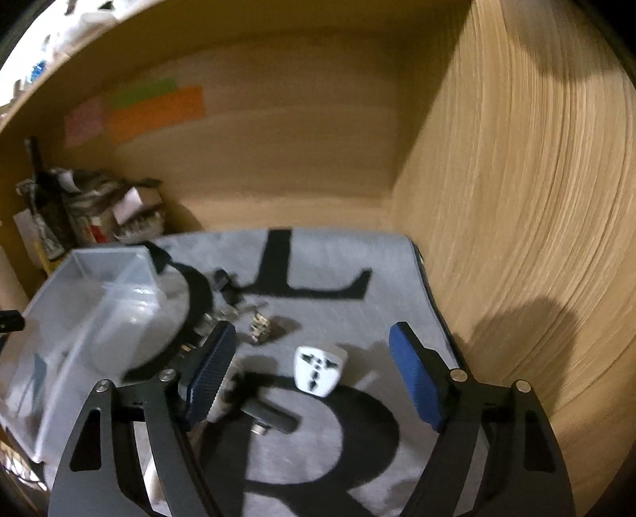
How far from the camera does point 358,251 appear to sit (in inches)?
13.15

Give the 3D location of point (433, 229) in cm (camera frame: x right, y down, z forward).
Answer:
(14.4, -4.1, 26.3)

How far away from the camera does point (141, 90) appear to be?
27.5 cm

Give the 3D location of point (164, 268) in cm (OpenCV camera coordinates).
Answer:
(-22.2, 0.7, 32.2)

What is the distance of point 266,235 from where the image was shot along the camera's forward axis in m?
0.382

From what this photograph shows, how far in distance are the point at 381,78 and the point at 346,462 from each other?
1.548 ft

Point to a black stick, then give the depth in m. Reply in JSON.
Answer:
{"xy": [272, 414], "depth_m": 0.167}

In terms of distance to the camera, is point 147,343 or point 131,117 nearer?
point 147,343

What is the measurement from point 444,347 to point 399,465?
0.125 m

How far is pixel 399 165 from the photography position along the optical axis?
0.357 metres

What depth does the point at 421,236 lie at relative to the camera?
29.8 cm

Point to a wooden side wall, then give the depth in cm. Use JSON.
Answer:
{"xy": [516, 199], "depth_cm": 12.4}

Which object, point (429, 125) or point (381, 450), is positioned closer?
point (381, 450)

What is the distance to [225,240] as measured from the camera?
0.378m

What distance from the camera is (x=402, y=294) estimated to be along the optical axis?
27.6cm

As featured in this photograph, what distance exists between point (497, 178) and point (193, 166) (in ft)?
1.443

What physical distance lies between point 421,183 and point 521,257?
18.9 centimetres

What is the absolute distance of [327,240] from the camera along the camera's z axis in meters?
0.358

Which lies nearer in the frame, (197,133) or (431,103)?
(431,103)

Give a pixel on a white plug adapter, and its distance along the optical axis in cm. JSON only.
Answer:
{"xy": [315, 370], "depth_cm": 17.2}
